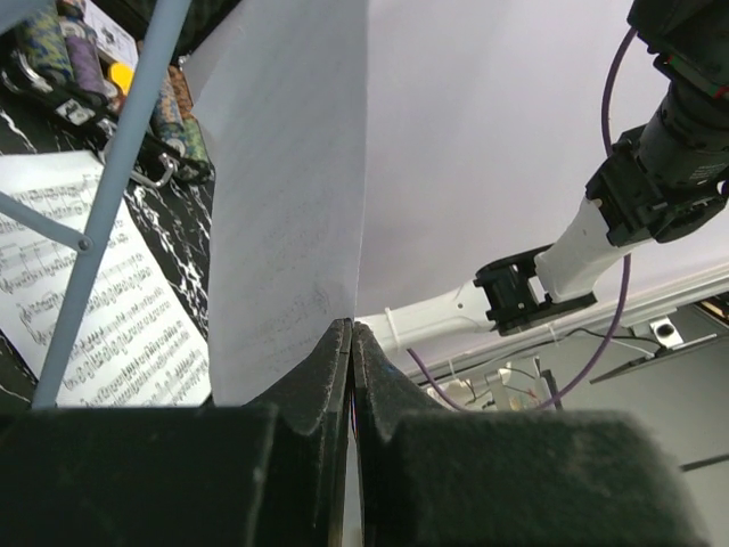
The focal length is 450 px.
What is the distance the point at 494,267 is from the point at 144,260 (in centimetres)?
40.1

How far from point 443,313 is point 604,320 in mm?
468

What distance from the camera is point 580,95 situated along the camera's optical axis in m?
0.695

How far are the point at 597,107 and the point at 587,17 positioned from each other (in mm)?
131

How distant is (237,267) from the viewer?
188mm

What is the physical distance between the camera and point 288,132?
16.8 cm

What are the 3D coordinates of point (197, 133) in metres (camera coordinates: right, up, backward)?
(-0.229, 0.207, -0.643)

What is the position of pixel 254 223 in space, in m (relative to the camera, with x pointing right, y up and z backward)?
(-0.041, 0.022, -0.181)

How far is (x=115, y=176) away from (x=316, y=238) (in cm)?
14.4

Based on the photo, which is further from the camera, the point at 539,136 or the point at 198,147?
the point at 539,136

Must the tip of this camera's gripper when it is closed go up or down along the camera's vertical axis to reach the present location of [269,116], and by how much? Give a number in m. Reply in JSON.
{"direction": "up", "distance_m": 0.081}

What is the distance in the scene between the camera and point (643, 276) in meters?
0.824

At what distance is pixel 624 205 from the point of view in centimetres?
36.2

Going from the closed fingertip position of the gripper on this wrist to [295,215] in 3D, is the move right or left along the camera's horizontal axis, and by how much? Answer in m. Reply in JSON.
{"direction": "left", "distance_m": 0.020}

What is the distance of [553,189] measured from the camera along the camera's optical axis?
0.749 meters

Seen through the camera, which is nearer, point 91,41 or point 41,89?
point 41,89

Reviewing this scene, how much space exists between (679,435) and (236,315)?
349.1 cm

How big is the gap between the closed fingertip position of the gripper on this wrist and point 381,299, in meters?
0.715

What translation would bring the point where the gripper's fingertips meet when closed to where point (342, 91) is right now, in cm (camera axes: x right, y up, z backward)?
(-0.3, 8.0, 0.0)

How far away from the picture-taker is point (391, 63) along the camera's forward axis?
0.712 metres

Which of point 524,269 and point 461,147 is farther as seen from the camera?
point 461,147

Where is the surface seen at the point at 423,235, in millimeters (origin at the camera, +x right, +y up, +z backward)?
(121, 75, -805)

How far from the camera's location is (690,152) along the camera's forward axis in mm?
297

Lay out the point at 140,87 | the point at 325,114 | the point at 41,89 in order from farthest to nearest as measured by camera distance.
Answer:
the point at 41,89
the point at 140,87
the point at 325,114

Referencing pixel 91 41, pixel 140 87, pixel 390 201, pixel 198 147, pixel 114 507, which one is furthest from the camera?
pixel 390 201

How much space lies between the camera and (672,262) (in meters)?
0.811

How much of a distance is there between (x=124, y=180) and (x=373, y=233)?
1.962ft
